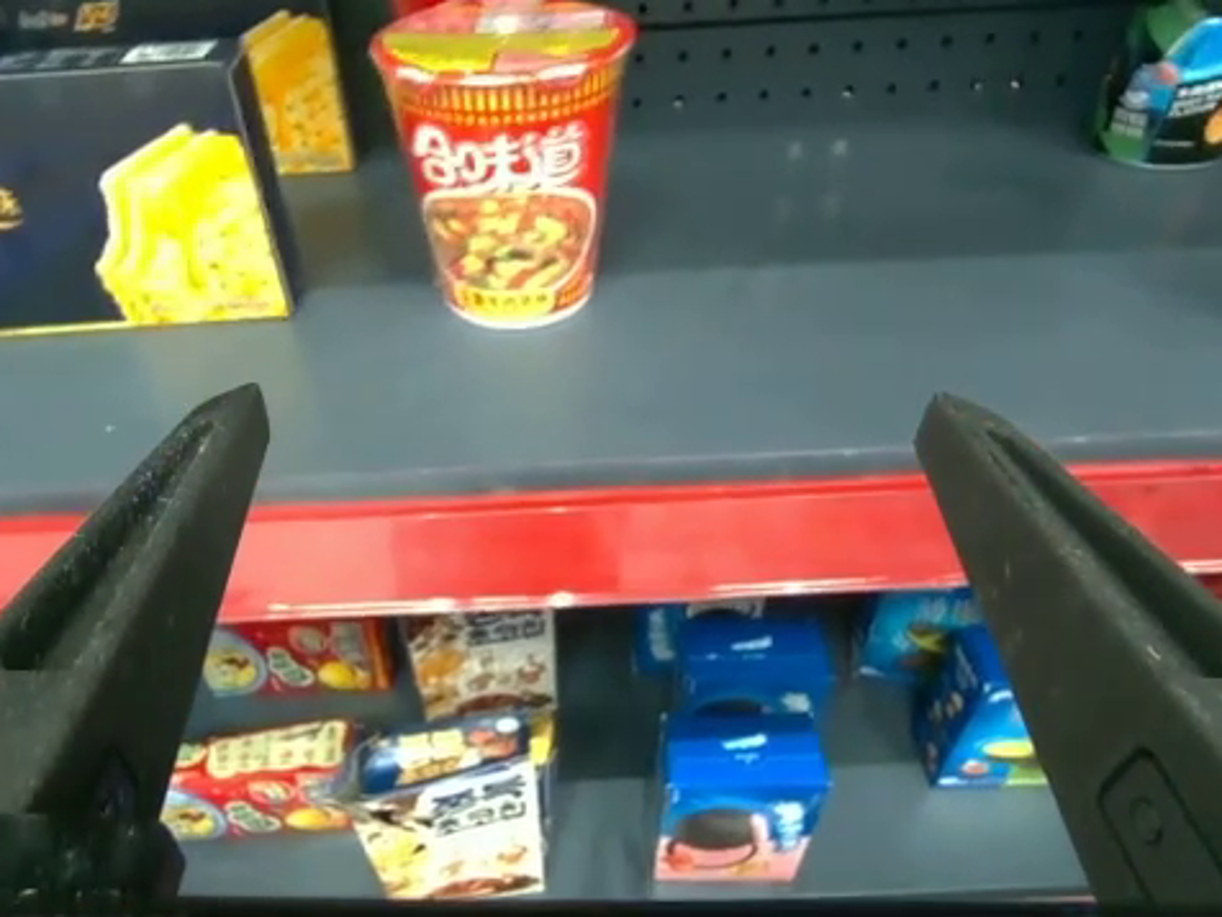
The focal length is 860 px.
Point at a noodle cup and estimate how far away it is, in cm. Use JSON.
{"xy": [507, 160], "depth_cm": 29.1}
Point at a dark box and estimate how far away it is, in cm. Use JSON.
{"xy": [42, 183], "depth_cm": 31.2}
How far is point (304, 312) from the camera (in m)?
0.363
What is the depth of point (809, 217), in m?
0.411
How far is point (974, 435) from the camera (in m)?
0.110
